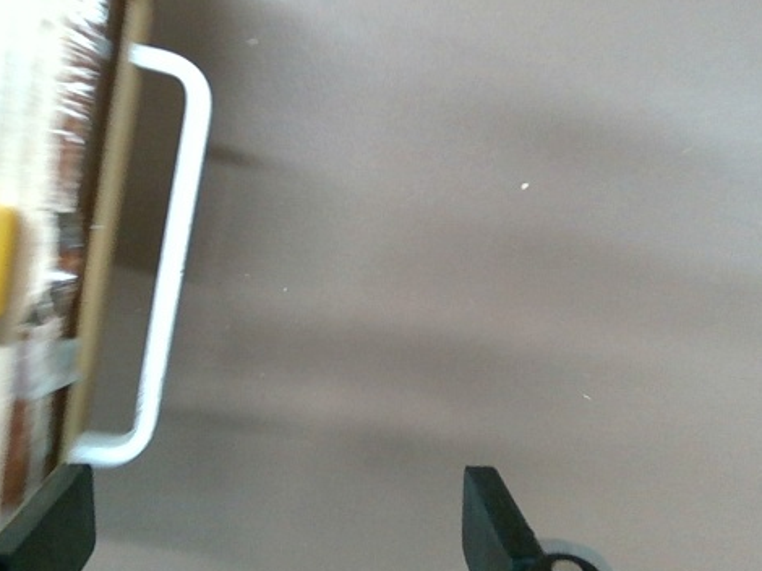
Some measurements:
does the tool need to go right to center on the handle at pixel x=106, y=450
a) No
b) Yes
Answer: a) No
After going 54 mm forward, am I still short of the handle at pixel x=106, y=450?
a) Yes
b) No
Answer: a) Yes
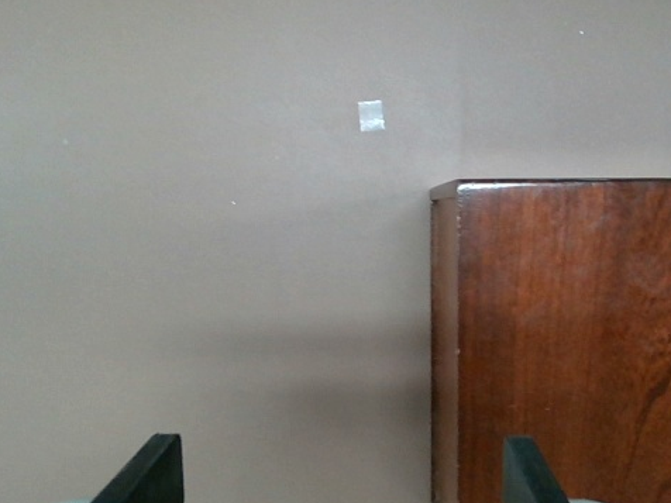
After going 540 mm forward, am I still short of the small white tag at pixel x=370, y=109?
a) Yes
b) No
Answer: b) No
